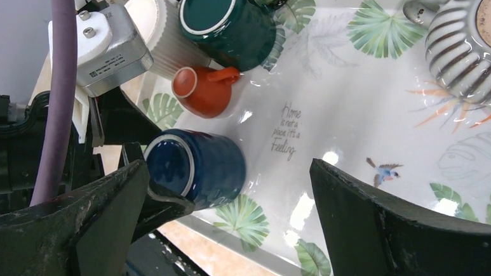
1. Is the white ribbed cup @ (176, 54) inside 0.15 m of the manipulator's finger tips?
no
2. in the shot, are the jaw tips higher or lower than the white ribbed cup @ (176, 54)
lower
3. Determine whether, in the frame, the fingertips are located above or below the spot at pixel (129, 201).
above
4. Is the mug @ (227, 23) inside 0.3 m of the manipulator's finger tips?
yes
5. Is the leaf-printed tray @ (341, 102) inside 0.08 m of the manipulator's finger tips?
no
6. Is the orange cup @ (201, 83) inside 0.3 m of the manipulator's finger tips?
yes
